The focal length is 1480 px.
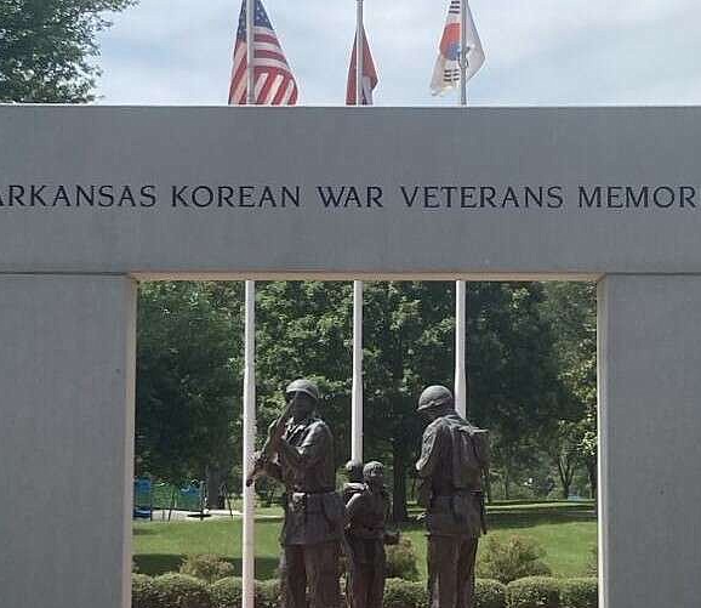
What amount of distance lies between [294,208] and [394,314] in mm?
31875

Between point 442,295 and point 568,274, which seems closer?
point 568,274

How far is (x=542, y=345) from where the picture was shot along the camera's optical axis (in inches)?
1770

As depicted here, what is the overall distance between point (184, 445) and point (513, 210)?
19.4 metres

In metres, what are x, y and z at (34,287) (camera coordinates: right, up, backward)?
(-2.24, 0.12, -10.47)

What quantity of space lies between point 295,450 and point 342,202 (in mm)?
3045

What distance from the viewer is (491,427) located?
152ft

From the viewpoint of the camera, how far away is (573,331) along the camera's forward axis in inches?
2366

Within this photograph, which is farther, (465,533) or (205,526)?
(205,526)

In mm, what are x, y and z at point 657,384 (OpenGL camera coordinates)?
(2174, -566, -10448)

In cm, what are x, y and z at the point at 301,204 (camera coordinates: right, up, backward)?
(-35, 70, -1047)

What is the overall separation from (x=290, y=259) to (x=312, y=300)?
3270 centimetres

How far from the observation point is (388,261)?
34.2 ft

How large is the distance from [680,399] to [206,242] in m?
3.53

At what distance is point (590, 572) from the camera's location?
80.4ft

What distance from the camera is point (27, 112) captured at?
10522 mm

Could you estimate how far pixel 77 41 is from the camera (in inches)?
1133

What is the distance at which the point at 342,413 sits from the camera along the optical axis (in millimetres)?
41369

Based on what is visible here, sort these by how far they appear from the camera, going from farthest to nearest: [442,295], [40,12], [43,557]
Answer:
[442,295] > [40,12] > [43,557]

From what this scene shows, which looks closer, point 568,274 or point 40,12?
point 568,274

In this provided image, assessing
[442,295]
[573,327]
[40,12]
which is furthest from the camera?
[573,327]

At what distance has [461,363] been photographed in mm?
20308

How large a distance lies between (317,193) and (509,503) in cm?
5475
